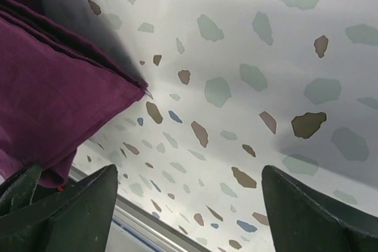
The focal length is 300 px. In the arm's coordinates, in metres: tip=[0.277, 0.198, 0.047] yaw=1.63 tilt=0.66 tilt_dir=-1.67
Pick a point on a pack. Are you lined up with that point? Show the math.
Pack: at (27, 88)
Spot straight below the gripper: (231, 129)
Offset right in the image ≈ -0.129 m
Offset up in the image ≈ 0.003 m
Image right, in the arm's axes = (cos(yaw), sin(yaw)) = (cos(1.63), sin(1.63)) = (-0.059, 0.998)
Image up, in the arm's axes = (-sin(yaw), cos(yaw)) = (-0.998, -0.059)
Move = offset right · image right + offset up · image up = -0.129 · (-0.059, 0.998) + 0.003 · (-0.998, -0.059) = (0.005, -0.129) m
Target = tip + move = (0.277, 0.198) + (0.005, -0.129) = (0.282, 0.069) m
Distance to move = √(0.005² + (-0.129)²) = 0.129 m
Lined up (within 0.02 m)? 0.129 ≥ 0.02, so no
